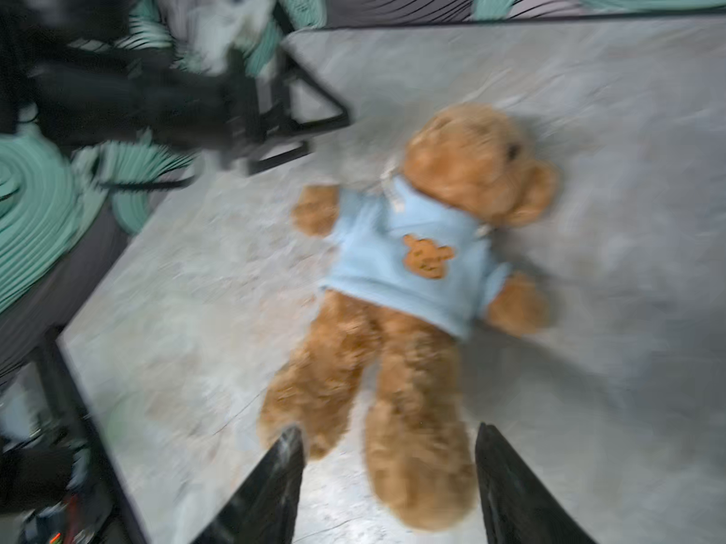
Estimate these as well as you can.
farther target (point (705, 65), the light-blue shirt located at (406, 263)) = Point (705, 65).
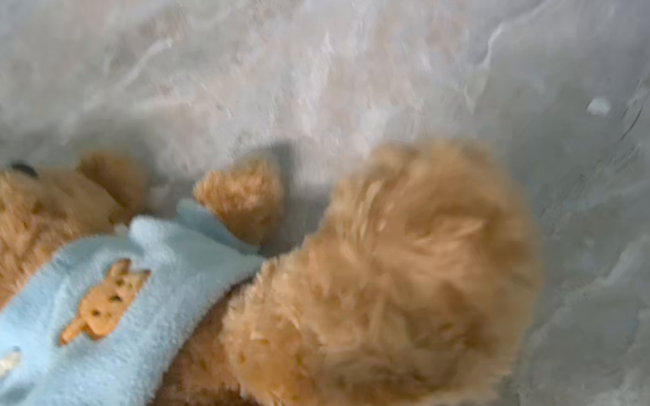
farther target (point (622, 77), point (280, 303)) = Point (622, 77).
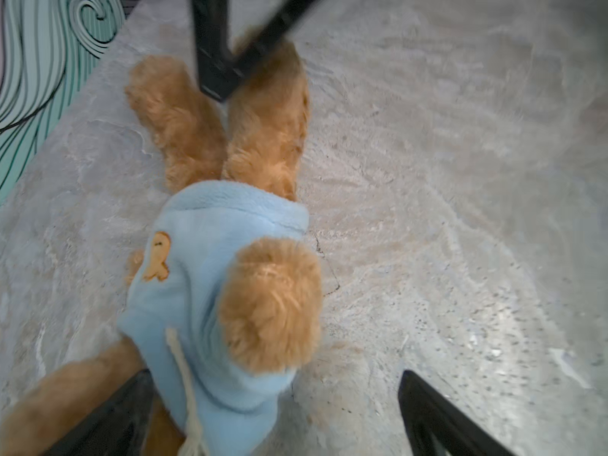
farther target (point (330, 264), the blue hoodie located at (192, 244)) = Point (330, 264).
